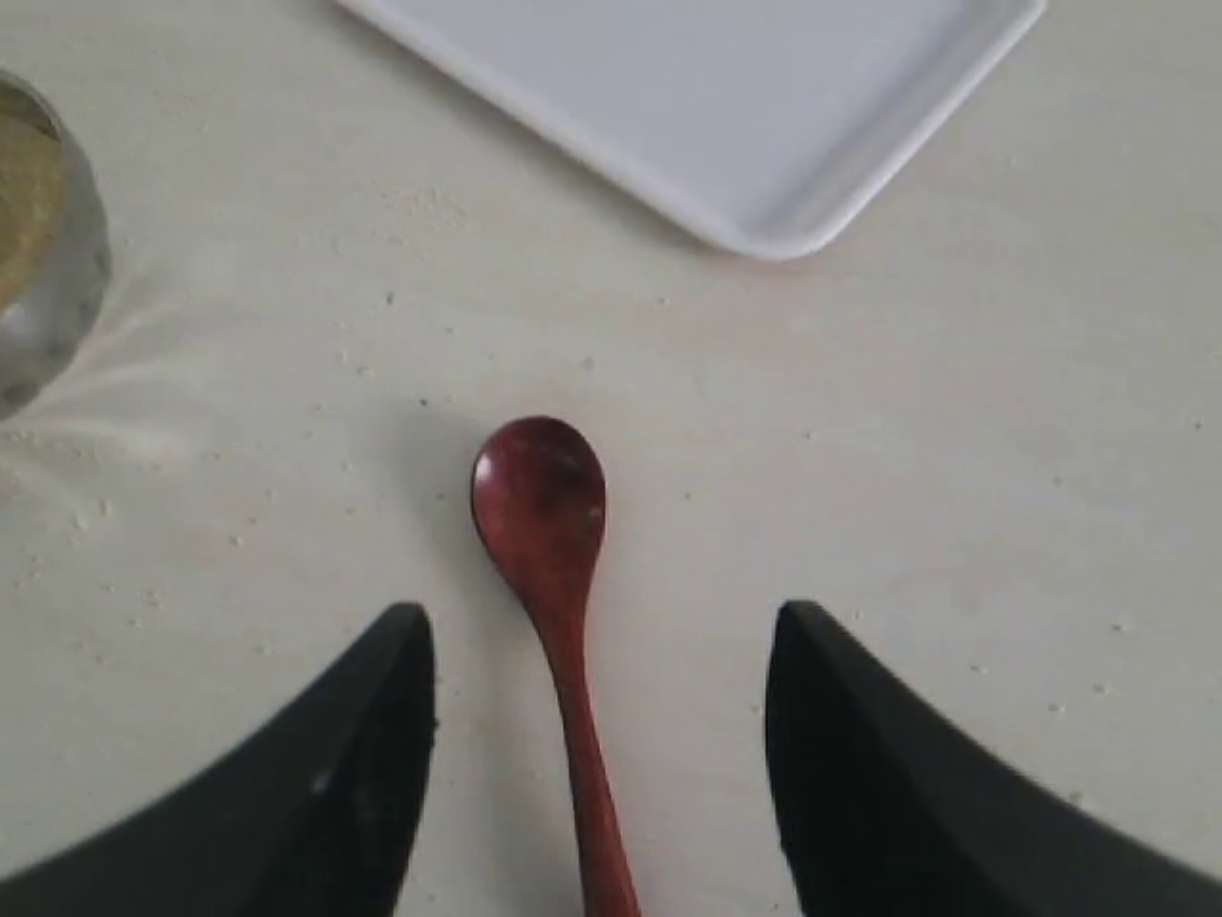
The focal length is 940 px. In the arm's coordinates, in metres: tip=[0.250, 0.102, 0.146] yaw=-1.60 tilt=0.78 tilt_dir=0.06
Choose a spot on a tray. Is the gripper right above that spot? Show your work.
Tray: pixel (757, 119)
Going straight down, the gripper lands at: (637, 764)
Error right in the image ≈ 0.046 m
Error up in the image ≈ 0.230 m
Image right, in the arm's axes = (cos(yaw), sin(yaw)) = (cos(-1.60), sin(-1.60)) = (-0.029, -1.000)
Image up, in the arm's axes = (-sin(yaw), cos(yaw)) = (1.000, -0.029)
Move = error right × image right + error up × image up = 0.046 × (-0.029, -1.000) + 0.230 × (1.000, -0.029) = (0.229, -0.053) m
New position = tip + move = (0.250, 0.102) + (0.229, -0.053) = (0.479, 0.049) m
Distance to move = √(0.229² + (-0.053)²) = 0.235 m
Lined up (within 0.02 m)? 0.235 ≥ 0.02, so no
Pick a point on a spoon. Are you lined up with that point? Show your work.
Spoon: pixel (537, 482)
Going straight down, the gripper lands at: (637, 764)
Error right in the image ≈ -0.028 m
Error up in the image ≈ 0.076 m
Image right, in the arm's axes = (cos(yaw), sin(yaw)) = (cos(-1.60), sin(-1.60)) = (-0.029, -1.000)
Image up, in the arm's axes = (-sin(yaw), cos(yaw)) = (1.000, -0.029)
Move = error right × image right + error up × image up = -0.028 × (-0.029, -1.000) + 0.076 × (1.000, -0.029) = (0.077, 0.026) m
New position = tip + move = (0.250, 0.102) + (0.077, 0.026) = (0.327, 0.128) m
Distance to move = √(0.077² + 0.026²) = 0.081 m
Lined up (within 0.02 m)? 0.081 ≥ 0.02, so no
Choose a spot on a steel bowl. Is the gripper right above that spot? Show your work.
Steel bowl: pixel (48, 314)
Going straight down, the gripper lands at: (637, 764)
Error right in the image ≈ -0.170 m
Error up in the image ≈ 0.118 m
Image right, in the arm's axes = (cos(yaw), sin(yaw)) = (cos(-1.60), sin(-1.60)) = (-0.029, -1.000)
Image up, in the arm's axes = (-sin(yaw), cos(yaw)) = (1.000, -0.029)
Move = error right × image right + error up × image up = -0.170 × (-0.029, -1.000) + 0.118 × (1.000, -0.029) = (0.123, 0.167) m
New position = tip + move = (0.250, 0.102) + (0.123, 0.167) = (0.373, 0.269) m
Distance to move = √(0.123² + 0.167²) = 0.207 m
Lined up (within 0.02 m)? 0.207 ≥ 0.02, so no
